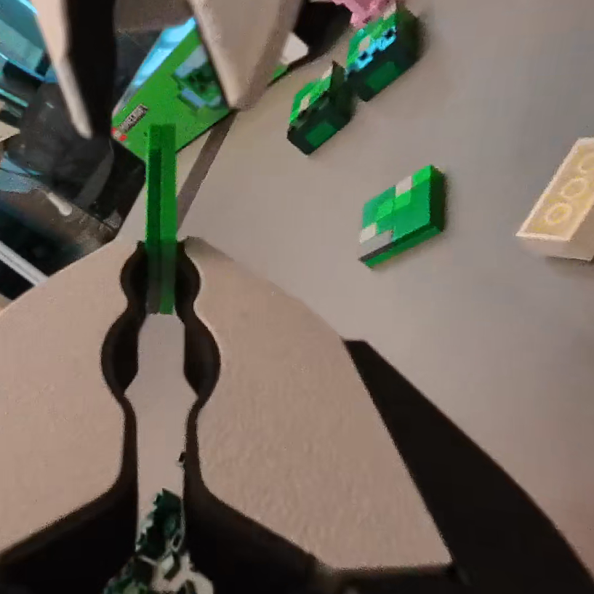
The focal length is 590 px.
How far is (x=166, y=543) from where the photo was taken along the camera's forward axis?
241mm

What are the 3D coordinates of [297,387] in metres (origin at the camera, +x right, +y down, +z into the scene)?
(-0.001, 0.013, 0.089)

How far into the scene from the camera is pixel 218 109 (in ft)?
1.73

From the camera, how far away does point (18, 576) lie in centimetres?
5.9

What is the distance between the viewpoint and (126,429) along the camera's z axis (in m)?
0.08

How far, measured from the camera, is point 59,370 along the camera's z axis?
83mm

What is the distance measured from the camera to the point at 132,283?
108 mm

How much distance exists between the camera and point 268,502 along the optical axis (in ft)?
0.23

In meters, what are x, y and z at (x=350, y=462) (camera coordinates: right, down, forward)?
(0.005, 0.021, 0.079)

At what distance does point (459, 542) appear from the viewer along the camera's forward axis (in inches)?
2.86

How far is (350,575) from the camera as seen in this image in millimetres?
67

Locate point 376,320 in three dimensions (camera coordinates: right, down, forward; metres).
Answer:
(0.025, 0.008, 0.225)
